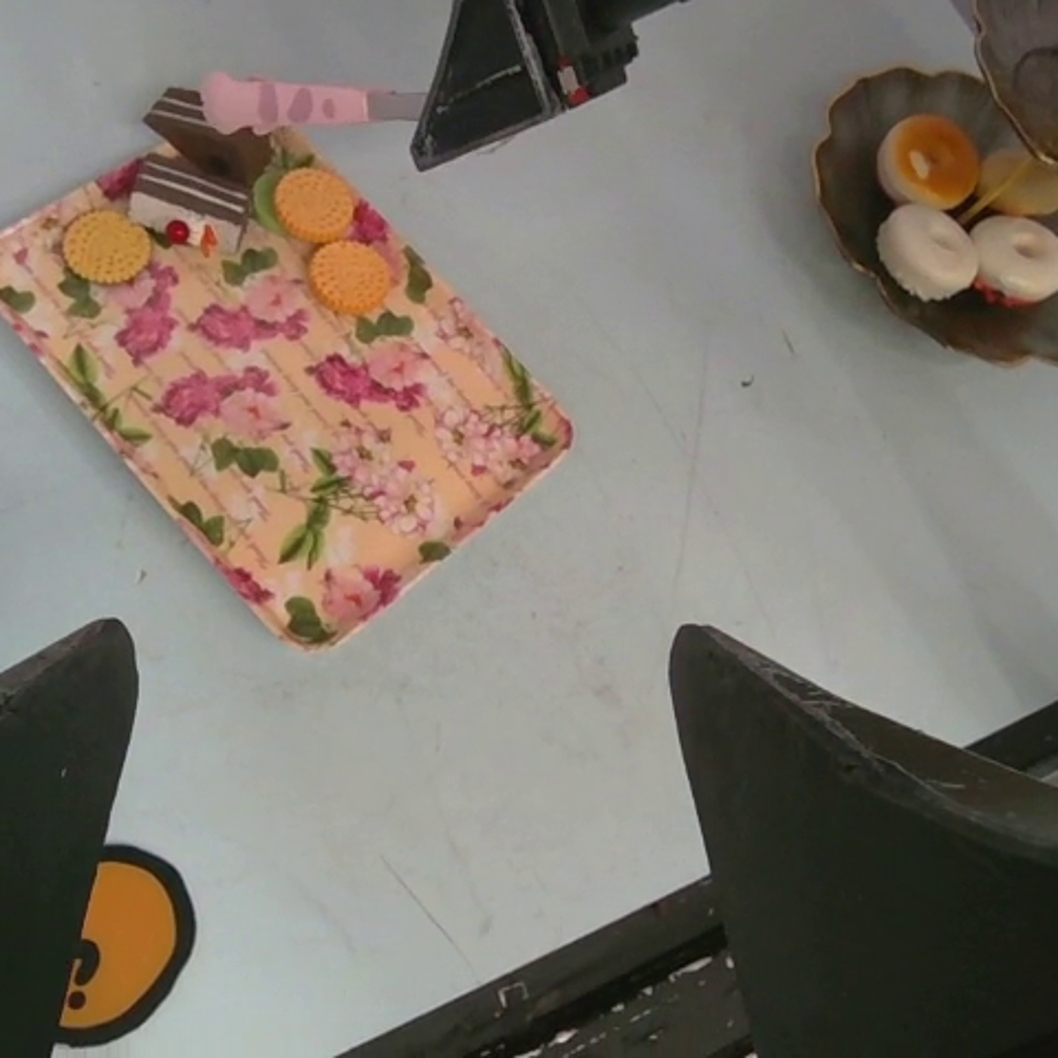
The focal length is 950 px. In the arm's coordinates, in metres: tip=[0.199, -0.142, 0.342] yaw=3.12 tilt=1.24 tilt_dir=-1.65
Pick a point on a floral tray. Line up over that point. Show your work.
Floral tray: at (327, 435)
Spot straight below the gripper: (273, 805)
Error right in the picture ≈ 0.021 m
Error up in the picture ≈ 0.198 m
Picture right, in the arm's axes = (cos(yaw), sin(yaw)) = (cos(3.12), sin(3.12)) = (-1.000, 0.022)
Picture up, in the arm's axes = (-sin(yaw), cos(yaw)) = (-0.022, -1.000)
Move = error right × picture right + error up × picture up = 0.021 × (-1.000, 0.022) + 0.198 × (-0.022, -1.000) = (-0.025, -0.198) m
New position = tip + move = (0.199, -0.142) + (-0.025, -0.198) = (0.174, -0.340) m
Distance to move = √((-0.025)² + (-0.198)²) = 0.200 m
Lined up before the move (within 0.02 m)? 0.200 ≥ 0.02, so no
